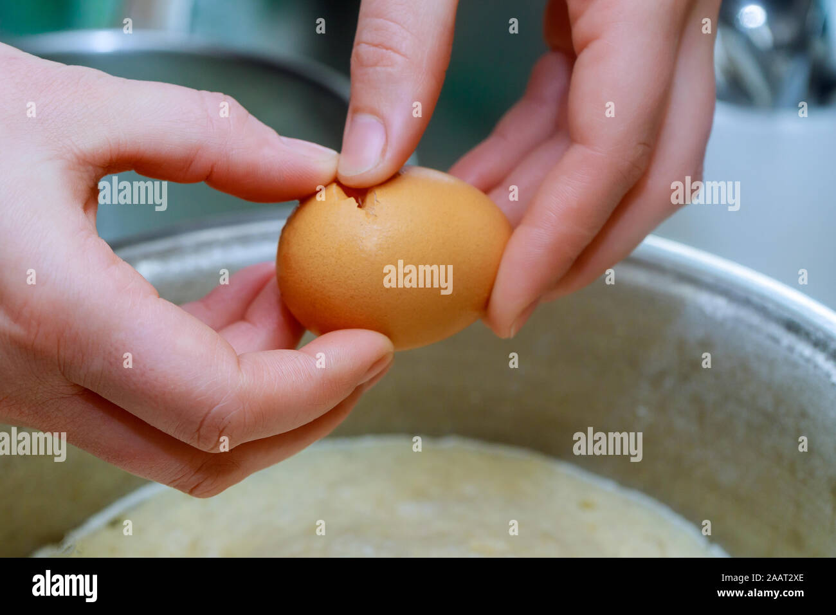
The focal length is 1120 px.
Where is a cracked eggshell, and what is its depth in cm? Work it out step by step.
Position in the image: (384, 238)
Opposite edges: (278, 273), (510, 235)
Size in pixels = sqrt((510 - 278)**2 + (273 - 235)**2) = 235 px
Real size ~ 5.7 cm
Depth = focal length * real size / size in pixels = 1120 * 5.7 / 235 = 27.2 cm
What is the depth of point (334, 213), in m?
0.27
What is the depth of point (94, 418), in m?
0.26
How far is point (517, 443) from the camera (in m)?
0.38
